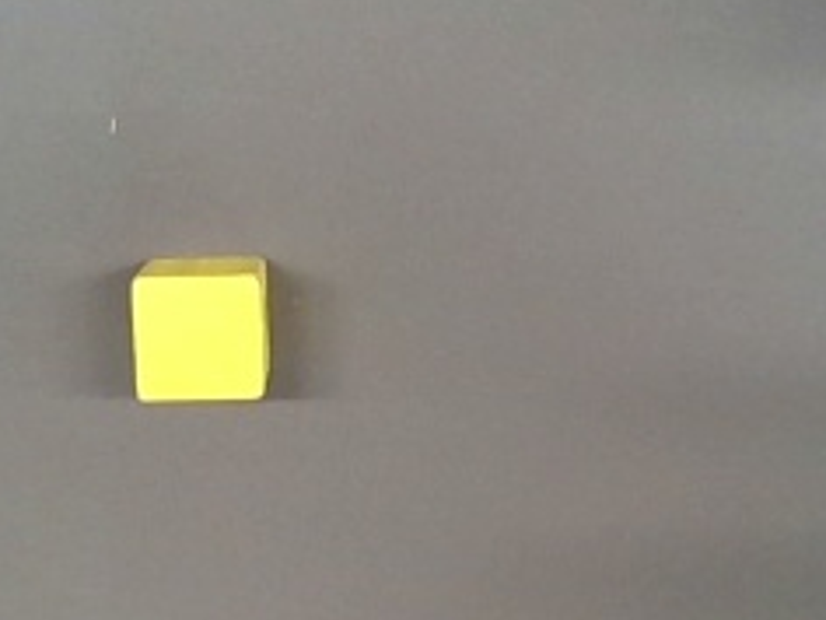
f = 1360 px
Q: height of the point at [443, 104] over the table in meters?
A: 0.000 m
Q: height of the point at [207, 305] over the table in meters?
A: 0.045 m
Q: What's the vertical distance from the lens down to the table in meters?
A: 0.559 m
